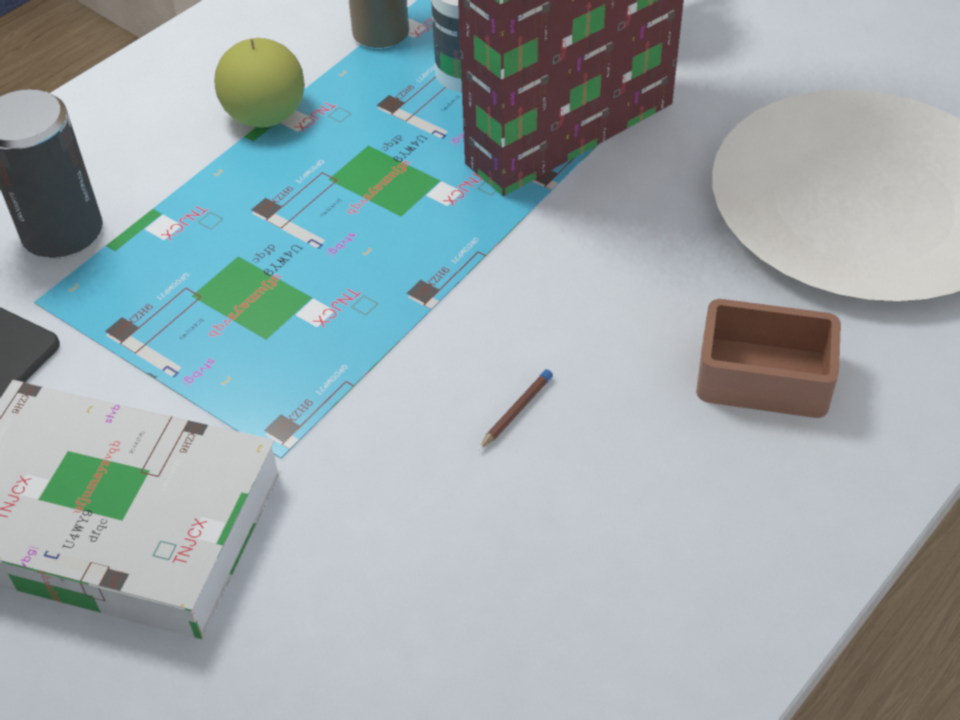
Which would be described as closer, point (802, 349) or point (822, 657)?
point (822, 657)

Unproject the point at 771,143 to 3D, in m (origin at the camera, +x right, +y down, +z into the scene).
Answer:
(0.243, -0.181, 1.121)

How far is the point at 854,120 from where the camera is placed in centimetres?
113.8

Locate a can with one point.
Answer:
(45, 176)

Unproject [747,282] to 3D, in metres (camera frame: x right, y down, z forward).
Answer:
(0.206, -0.060, 1.034)

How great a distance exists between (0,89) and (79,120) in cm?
124.3

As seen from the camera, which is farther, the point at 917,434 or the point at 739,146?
the point at 739,146

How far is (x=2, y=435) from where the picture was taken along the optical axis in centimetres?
90.9

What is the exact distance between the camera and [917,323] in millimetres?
1003

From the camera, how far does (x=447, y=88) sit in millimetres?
1192

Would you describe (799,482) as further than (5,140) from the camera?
No

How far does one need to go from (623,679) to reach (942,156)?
549mm

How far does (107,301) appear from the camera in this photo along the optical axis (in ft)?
3.391

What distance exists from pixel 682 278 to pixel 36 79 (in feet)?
5.349

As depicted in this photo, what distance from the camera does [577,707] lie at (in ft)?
2.657

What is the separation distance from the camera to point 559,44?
1.025m

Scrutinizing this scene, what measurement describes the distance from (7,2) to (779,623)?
6.762 ft

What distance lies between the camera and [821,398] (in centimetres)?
93.1

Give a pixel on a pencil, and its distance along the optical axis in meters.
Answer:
(517,407), 0.950 meters
